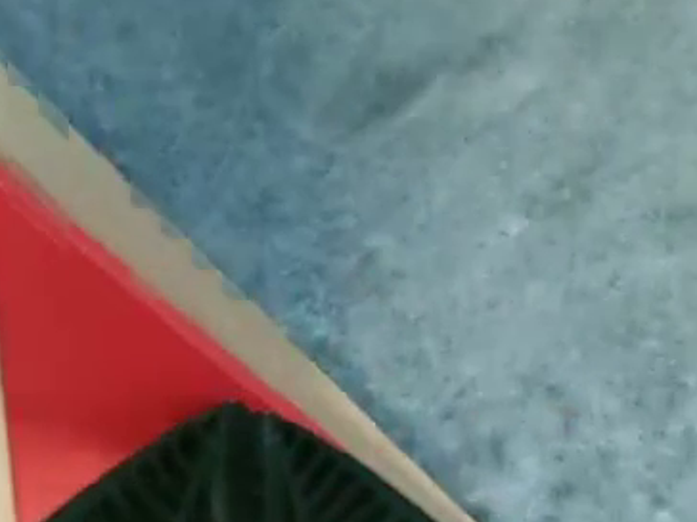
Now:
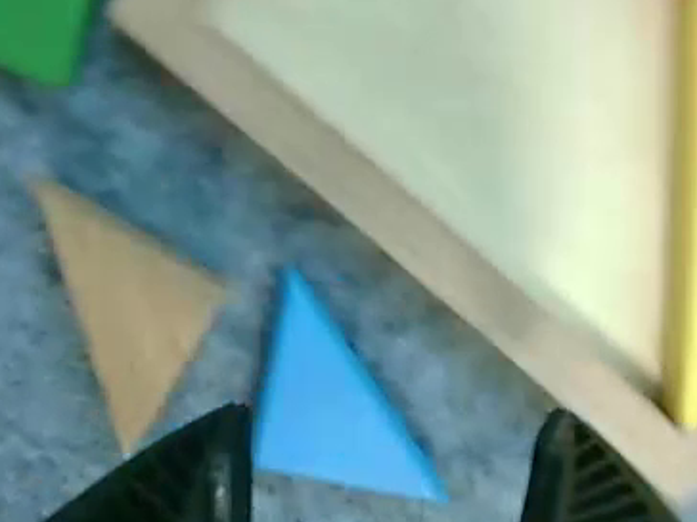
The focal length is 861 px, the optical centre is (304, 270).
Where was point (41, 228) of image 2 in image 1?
out of view
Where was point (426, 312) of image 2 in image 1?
out of view
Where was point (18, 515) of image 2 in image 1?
out of view
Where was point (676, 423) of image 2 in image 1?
out of view
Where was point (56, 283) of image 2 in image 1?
out of view
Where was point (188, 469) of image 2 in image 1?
on the gripper
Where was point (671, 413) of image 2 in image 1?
out of view
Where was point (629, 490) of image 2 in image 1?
on the gripper
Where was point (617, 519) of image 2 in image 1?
on the gripper
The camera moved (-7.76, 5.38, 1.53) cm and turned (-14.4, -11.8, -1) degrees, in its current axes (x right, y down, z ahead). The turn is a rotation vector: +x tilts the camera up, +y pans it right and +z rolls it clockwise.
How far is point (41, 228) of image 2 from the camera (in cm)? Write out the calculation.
Same point in image 1: out of view, so can't triangulate
Depth: about 14.2 cm
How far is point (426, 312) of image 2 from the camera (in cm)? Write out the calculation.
Same point in image 1: out of view, so can't triangulate
Depth: about 14.6 cm
